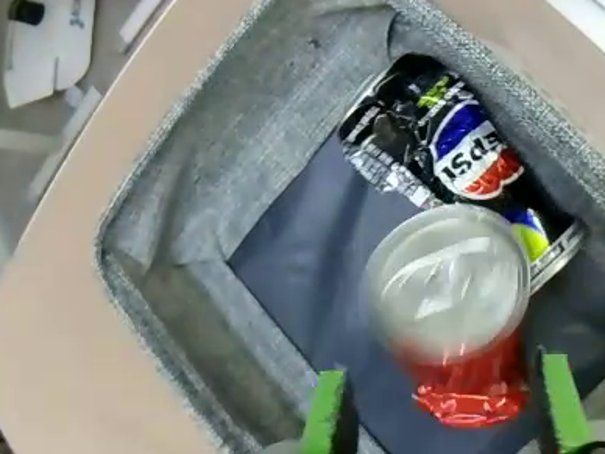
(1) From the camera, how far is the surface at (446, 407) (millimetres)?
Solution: About 249mm.
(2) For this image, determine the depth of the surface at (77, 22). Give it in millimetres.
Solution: About 1684mm.
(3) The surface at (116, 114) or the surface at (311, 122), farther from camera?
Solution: The surface at (116, 114).
